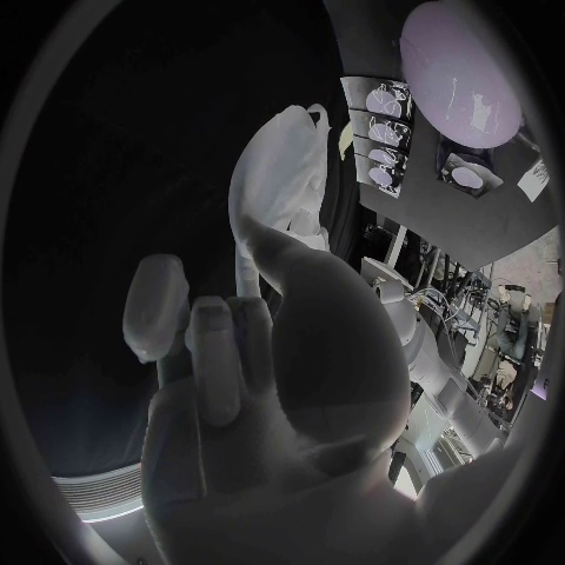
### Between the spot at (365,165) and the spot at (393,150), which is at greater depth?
The spot at (365,165).

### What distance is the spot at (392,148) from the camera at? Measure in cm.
Roughly 31.1 cm.

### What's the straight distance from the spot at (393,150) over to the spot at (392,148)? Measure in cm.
Roughly 0.5 cm.

